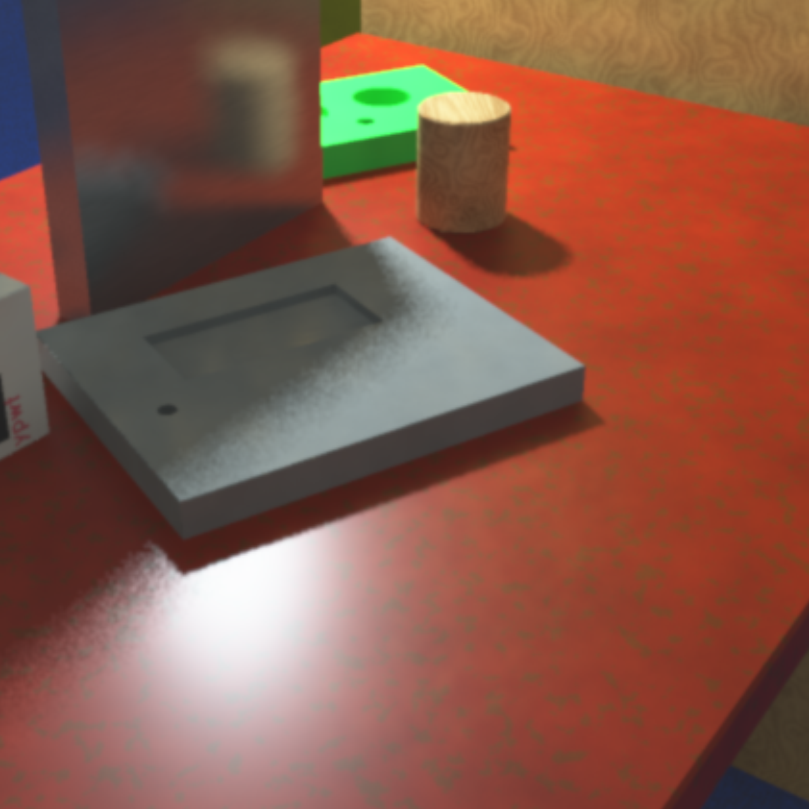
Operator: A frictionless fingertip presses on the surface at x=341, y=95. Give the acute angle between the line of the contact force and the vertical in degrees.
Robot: 0°
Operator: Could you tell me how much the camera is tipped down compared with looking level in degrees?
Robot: 32°
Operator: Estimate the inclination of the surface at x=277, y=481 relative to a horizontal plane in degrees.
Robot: 89°
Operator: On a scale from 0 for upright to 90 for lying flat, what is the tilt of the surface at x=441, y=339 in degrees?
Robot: 90°
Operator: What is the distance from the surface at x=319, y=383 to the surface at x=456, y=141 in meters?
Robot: 0.225 m
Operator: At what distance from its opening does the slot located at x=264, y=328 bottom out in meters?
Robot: 0.006 m
